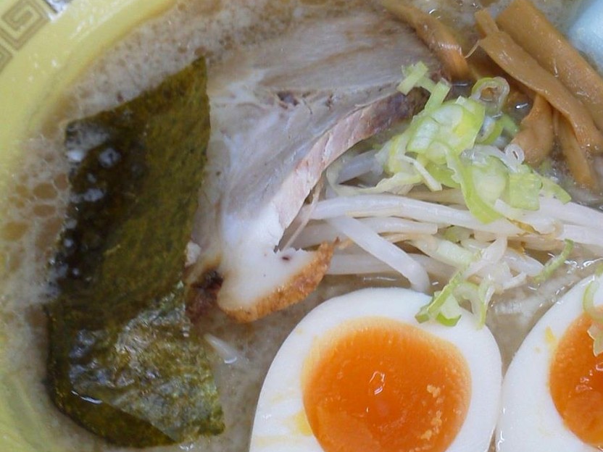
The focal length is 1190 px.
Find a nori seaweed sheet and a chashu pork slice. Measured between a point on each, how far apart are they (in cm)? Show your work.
Nori seaweed sheet: at (132, 271), depth ~ 21.9 cm
Chashu pork slice: at (290, 145), depth ~ 23.7 cm
Difference across the image ~ 3.7 cm
Depth difference = 23.7 - 21.9 = 1.8 cm
Straight-line distance = sqrt(difference across the image**2 + depth difference**2) = sqrt(3.7**2 + 1.8**2) = 4.1 cm
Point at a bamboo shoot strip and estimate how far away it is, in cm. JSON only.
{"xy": [599, 103], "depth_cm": 25.7}
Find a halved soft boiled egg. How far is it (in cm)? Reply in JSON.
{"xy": [371, 432], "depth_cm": 21.4}
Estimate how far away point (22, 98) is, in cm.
24.6
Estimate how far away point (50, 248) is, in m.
0.23
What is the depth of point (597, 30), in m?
0.27
